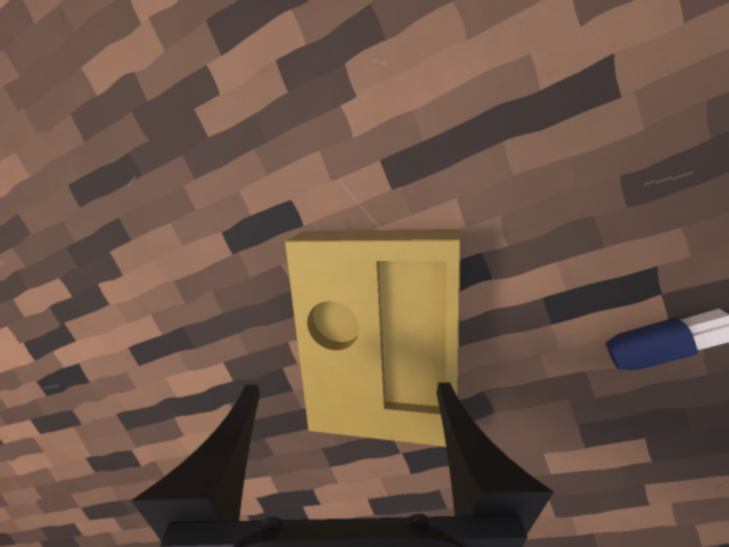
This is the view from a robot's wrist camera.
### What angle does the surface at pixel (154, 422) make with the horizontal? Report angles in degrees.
0

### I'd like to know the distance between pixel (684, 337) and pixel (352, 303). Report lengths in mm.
138

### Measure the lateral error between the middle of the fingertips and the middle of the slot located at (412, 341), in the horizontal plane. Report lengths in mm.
20

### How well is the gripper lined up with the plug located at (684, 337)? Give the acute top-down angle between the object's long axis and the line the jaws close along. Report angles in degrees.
27

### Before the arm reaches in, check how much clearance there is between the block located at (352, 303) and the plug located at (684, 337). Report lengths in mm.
65

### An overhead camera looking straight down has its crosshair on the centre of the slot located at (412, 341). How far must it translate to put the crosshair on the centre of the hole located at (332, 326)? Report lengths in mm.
38

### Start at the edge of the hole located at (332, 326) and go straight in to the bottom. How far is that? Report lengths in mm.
9

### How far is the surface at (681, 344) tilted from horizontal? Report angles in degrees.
0

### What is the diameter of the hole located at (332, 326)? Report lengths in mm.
26

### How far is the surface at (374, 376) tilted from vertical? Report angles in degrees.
90

